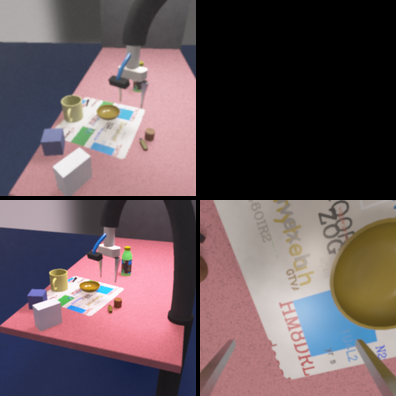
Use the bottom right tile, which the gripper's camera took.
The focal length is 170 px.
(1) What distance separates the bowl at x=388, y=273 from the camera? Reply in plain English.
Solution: It's 16.2 cm away.
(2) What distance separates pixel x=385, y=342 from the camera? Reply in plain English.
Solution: It's 18.6 cm away.
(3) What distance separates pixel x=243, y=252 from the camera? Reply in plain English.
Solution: It's 16.4 cm away.
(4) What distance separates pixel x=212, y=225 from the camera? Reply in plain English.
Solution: It's 15.8 cm away.
